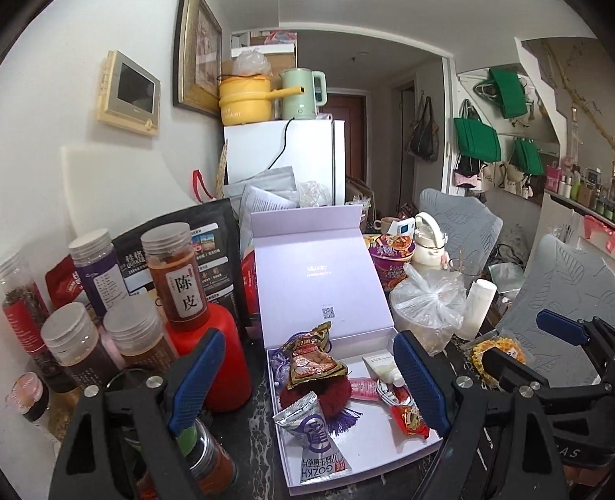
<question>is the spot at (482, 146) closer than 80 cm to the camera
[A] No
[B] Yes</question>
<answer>[A]</answer>
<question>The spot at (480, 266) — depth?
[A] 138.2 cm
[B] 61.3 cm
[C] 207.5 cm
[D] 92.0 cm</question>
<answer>[B]</answer>
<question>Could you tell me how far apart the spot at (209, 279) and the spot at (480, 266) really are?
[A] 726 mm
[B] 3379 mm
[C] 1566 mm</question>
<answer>[A]</answer>
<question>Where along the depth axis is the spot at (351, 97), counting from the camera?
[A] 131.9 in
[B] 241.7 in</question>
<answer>[A]</answer>
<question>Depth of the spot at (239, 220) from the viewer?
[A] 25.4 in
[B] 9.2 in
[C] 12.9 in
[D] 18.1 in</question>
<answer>[A]</answer>
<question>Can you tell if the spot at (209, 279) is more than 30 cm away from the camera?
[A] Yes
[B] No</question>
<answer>[A]</answer>
